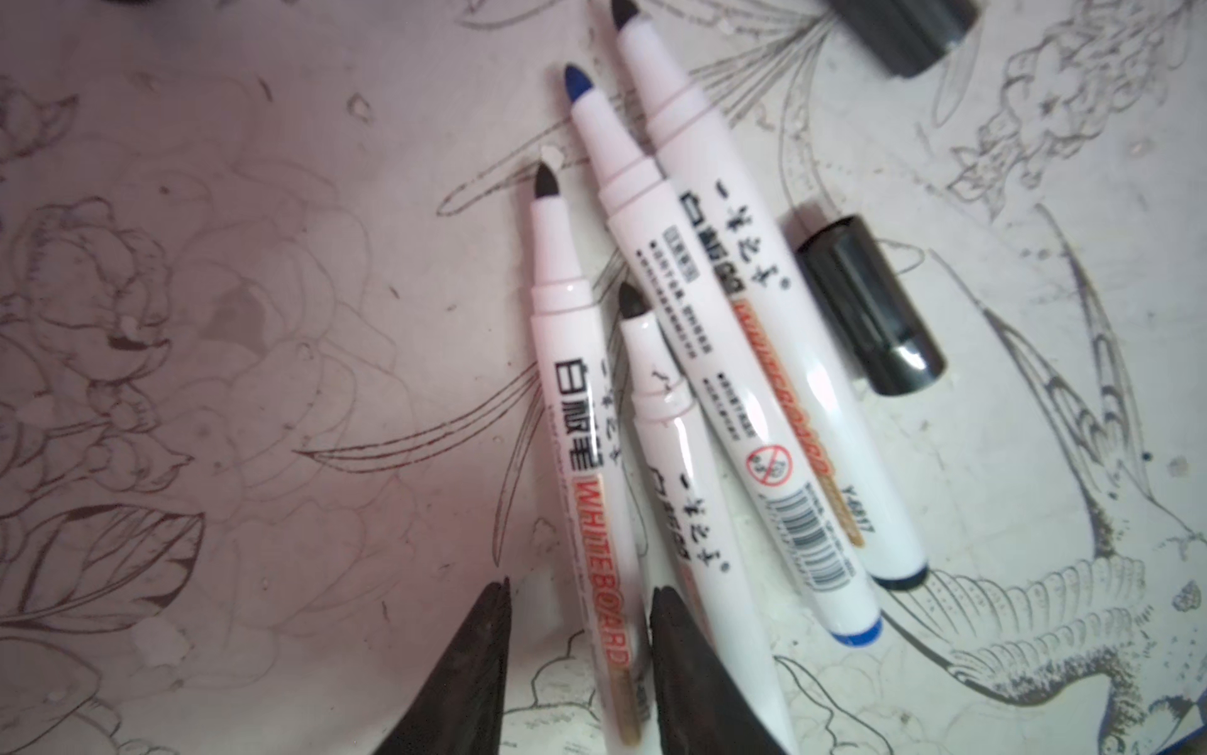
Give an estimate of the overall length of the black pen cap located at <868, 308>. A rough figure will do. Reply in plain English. 37mm.
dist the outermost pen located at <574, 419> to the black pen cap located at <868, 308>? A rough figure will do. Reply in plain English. It comes to 62mm.
